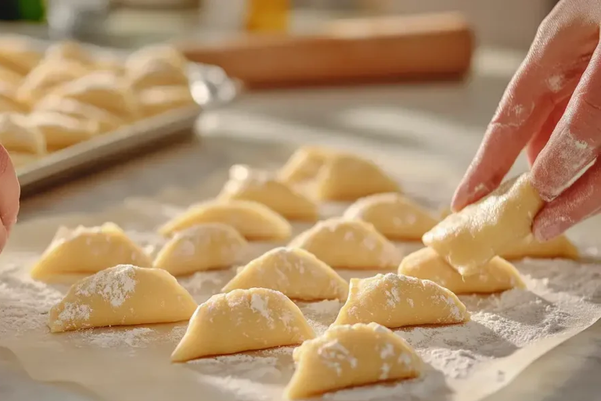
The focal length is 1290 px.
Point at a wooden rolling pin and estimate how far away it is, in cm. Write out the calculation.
Location: (346, 52)
Edge pixels: (189, 58), (473, 44)
Apparent size = sqrt((473 - 189)^2 + (58 - 44)^2) = 284 px
Real size ≈ 24.0 cm
Depth = focal length * real size / apparent size = 1290 * 24.0 / 284 = 109.0 cm
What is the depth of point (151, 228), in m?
0.70
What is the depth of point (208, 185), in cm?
79.3
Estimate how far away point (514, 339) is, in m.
0.54
